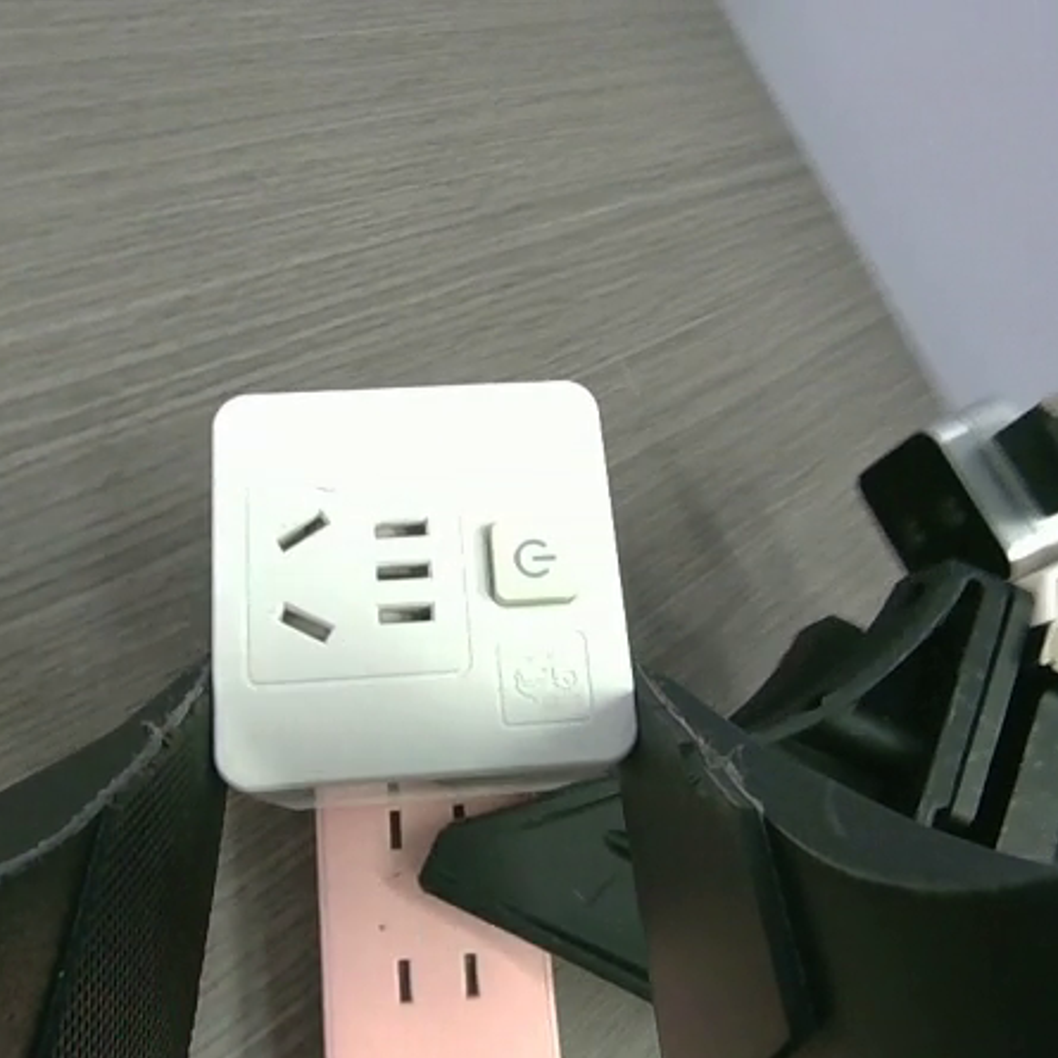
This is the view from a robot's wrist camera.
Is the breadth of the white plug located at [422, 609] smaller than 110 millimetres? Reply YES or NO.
YES

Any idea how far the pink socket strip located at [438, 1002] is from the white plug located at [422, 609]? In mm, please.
88 millimetres

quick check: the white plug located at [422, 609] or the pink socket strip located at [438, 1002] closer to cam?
The white plug

